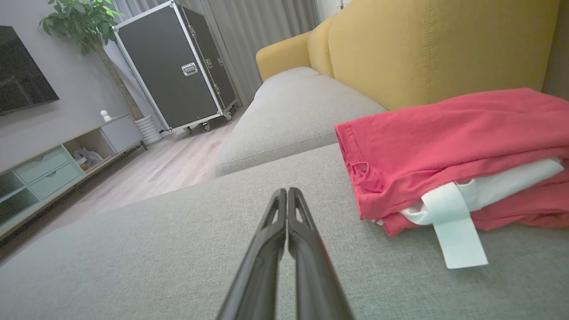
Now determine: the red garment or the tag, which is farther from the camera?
The red garment.
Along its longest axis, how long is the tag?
About 2.3 inches.
